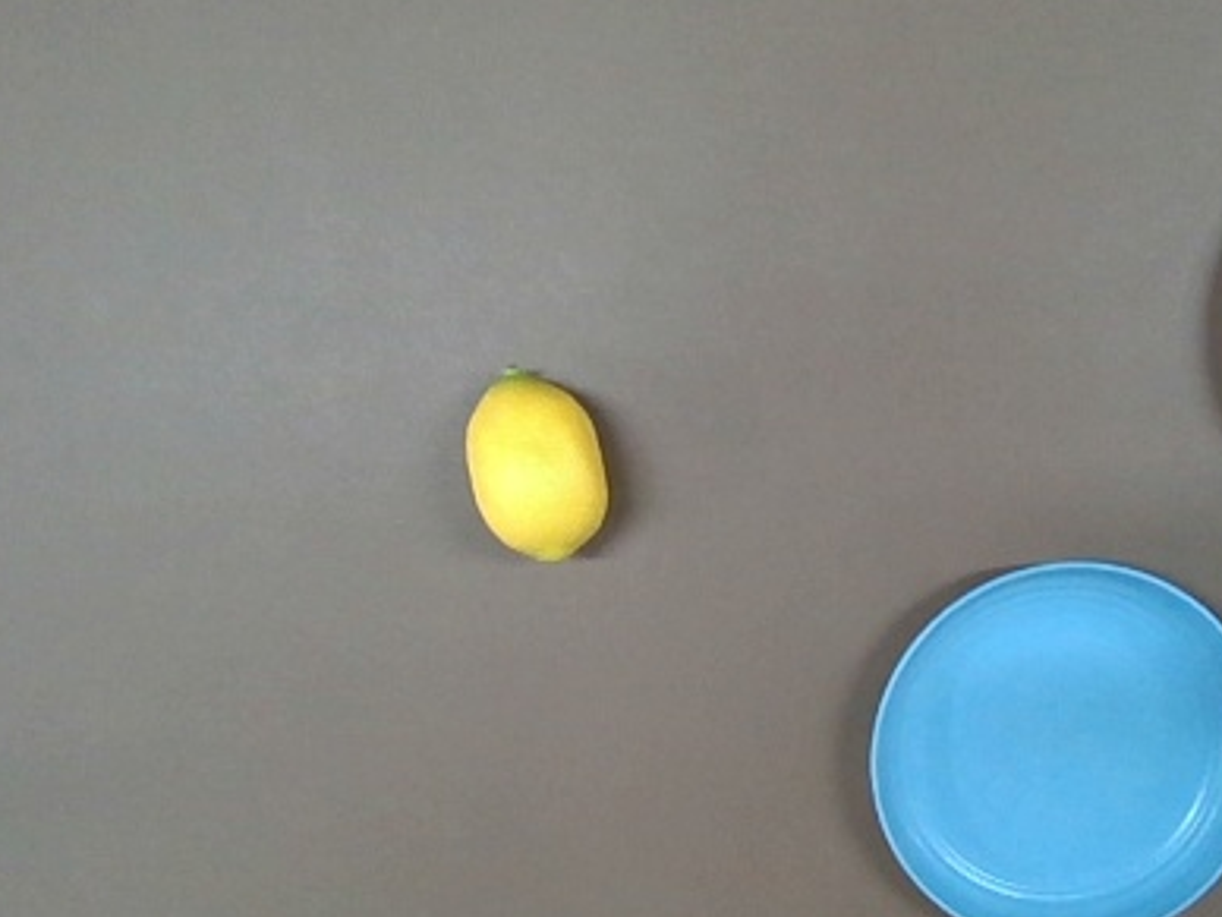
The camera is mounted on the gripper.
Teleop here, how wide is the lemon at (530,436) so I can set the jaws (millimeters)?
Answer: ~61mm
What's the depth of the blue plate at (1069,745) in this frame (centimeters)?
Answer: ~62.1cm
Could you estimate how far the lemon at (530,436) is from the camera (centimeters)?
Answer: ~54.8cm
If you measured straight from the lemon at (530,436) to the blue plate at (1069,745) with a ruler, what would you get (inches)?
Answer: ~12.1in
